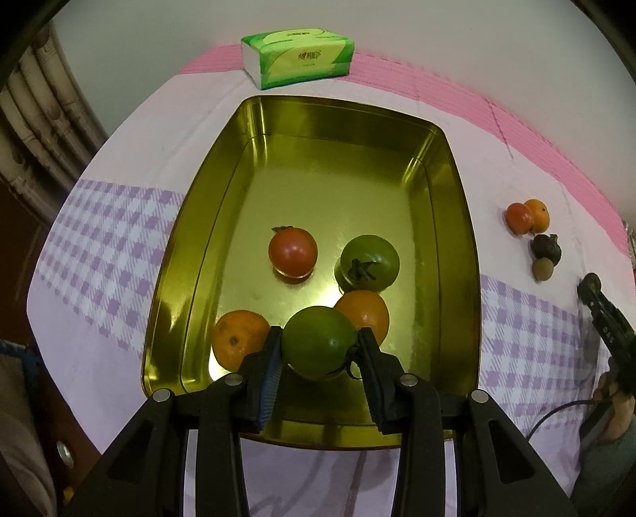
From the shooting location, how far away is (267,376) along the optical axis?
8.1 centimetres

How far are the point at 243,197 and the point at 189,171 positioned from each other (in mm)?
69

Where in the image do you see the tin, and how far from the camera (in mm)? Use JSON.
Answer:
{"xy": [199, 223], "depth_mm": 145}

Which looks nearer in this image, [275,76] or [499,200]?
[499,200]

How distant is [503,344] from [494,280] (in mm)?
56

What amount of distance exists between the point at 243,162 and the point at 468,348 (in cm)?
21.8

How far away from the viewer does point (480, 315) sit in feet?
0.368

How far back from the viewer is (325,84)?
259mm

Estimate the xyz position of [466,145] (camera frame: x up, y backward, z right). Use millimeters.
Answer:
(154, -236, 185)

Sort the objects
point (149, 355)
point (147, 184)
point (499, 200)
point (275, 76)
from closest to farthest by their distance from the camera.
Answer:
point (149, 355), point (147, 184), point (499, 200), point (275, 76)

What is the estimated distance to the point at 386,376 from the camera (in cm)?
7.9

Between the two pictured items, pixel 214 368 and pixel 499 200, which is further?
pixel 499 200

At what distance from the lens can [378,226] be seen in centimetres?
18.1

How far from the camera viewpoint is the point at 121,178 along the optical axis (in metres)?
0.188

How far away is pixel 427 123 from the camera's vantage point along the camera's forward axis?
0.169 m

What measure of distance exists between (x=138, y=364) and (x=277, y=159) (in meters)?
0.202

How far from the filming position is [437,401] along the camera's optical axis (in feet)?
0.204

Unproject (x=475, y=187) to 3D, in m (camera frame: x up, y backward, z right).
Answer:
(0.086, -0.210, 0.165)
